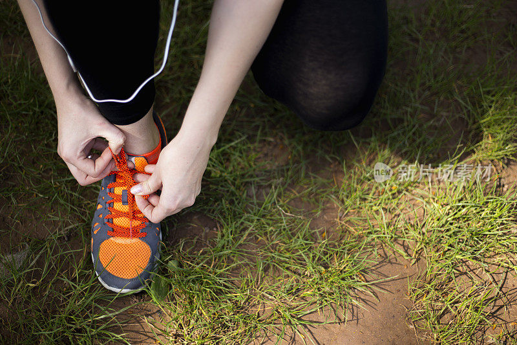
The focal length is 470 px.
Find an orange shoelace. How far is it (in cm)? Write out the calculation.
Position in the image: (126, 207)
Endpoints: (120, 150), (127, 237)
Apparent size = √((127 − 120)² + (237 − 150)²) = 87 px
Physical size ≈ 11.8 cm
Depth = focal length × physical size ÷ apparent size = 470 × 11.8 ÷ 87 = 63.7 cm
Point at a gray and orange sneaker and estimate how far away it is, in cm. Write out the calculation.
Position in the image: (125, 227)
Endpoints: (119, 292), (154, 113)
Apparent size = √((154 − 119)² + (292 − 113)²) = 182 px
Physical size ≈ 24.7 cm
Depth = focal length × physical size ÷ apparent size = 470 × 24.7 ÷ 182 = 63.8 cm
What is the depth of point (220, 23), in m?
0.492
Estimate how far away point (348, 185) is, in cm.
73.0
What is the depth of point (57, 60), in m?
0.555
